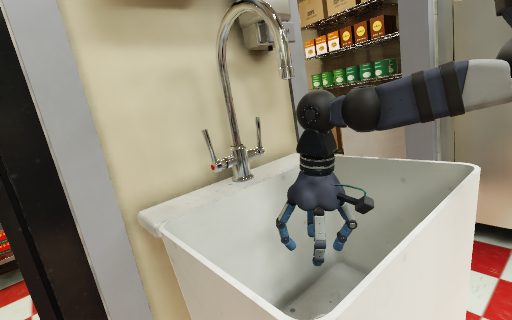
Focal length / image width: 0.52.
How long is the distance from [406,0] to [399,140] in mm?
844

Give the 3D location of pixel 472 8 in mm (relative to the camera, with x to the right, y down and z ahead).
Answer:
(1052, -736, 1340)

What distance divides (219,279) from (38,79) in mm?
434

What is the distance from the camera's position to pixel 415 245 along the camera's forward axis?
31.6 cm

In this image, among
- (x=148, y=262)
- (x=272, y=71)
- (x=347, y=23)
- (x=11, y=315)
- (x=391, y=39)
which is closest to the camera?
(x=148, y=262)

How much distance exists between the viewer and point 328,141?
452 millimetres

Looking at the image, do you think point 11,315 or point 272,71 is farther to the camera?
point 11,315

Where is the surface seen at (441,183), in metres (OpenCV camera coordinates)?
(0.365, 0.046, 0.542)

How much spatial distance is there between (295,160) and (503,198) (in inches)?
55.12

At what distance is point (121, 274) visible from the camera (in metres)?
0.550

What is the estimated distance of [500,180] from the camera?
4.719 feet

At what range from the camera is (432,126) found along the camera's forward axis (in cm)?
151.0

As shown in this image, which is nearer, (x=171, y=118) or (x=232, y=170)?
(x=171, y=118)

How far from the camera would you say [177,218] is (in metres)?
0.495

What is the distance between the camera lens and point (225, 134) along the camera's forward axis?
69.5 centimetres

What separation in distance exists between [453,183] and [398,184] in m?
0.104

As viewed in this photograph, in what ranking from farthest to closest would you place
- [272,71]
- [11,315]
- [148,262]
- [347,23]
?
[347,23]
[11,315]
[272,71]
[148,262]

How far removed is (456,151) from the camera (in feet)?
5.100

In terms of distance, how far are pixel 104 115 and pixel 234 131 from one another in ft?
0.855

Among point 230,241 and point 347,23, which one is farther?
point 347,23

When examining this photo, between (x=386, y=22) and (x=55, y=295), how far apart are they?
3.395m

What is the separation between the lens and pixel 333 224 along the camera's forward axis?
0.765 m

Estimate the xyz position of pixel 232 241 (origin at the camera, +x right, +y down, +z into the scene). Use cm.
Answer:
(-4.8, 16.8, 56.8)
